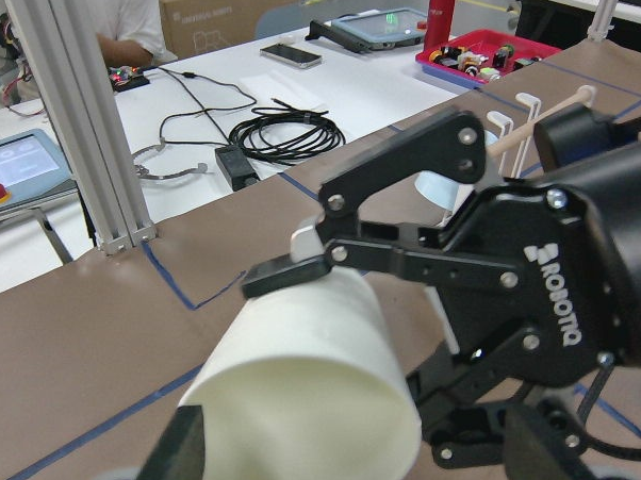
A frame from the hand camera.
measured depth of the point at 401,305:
56 cm
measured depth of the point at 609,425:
45 cm
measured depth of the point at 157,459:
11 cm
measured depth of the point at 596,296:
16 cm
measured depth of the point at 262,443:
17 cm
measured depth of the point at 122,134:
54 cm
